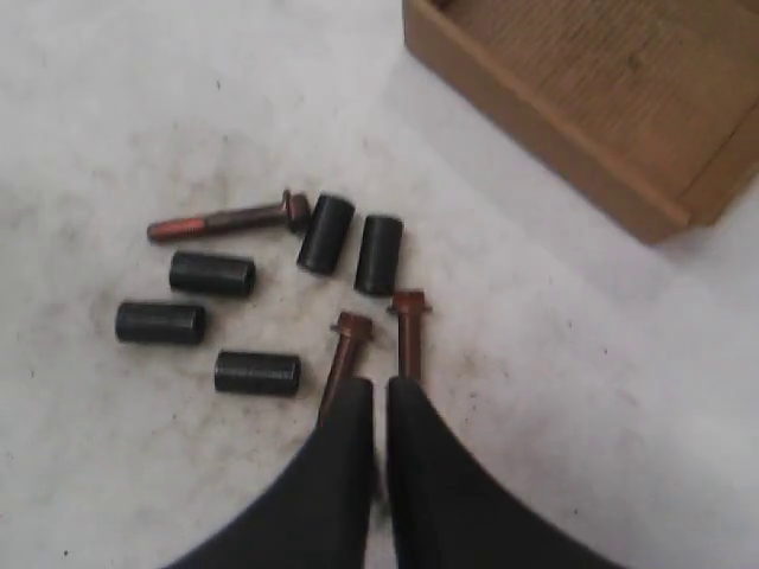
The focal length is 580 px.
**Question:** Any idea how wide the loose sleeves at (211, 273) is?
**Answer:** 0.018 m

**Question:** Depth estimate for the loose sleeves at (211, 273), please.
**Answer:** 0.253 m

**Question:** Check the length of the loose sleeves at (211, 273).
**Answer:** 0.036 m

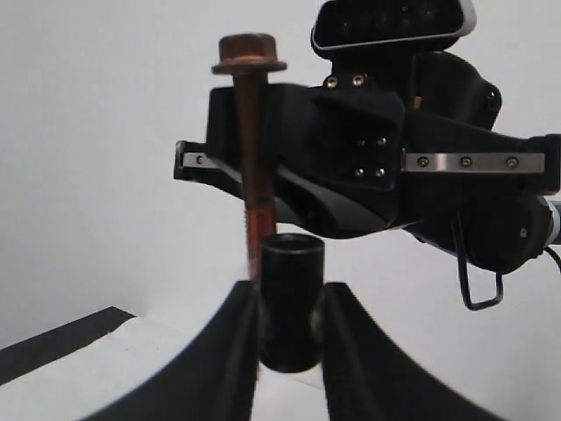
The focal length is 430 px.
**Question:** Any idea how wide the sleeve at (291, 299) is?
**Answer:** 0.014 m

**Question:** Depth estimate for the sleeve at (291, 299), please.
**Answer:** 0.104 m

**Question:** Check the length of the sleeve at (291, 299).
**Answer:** 0.034 m

